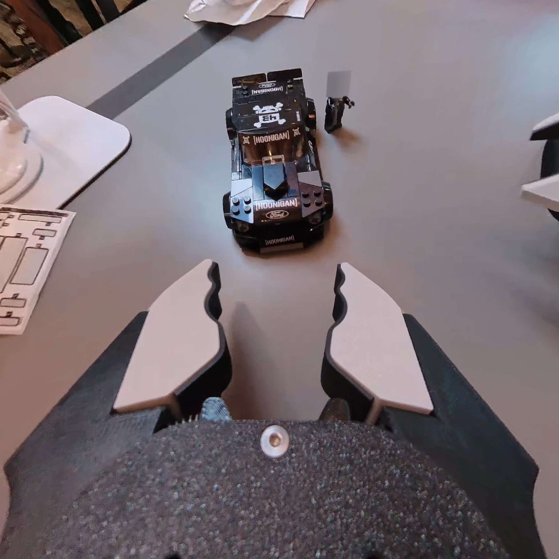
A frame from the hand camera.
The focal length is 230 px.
Looking at this photo, is the black minifigure near (334, 116) farther from the camera than the point at (309, 271)? Return JSON. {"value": true}
How far back is the built black lego car near (277, 169) relative to the point at (186, 376), as seen by the camera? In centimetres, please. Return JSON. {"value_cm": 9.5}
Which lies at the greater depth: the point at (420, 123) or the point at (320, 341)? Return JSON. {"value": "point at (420, 123)"}
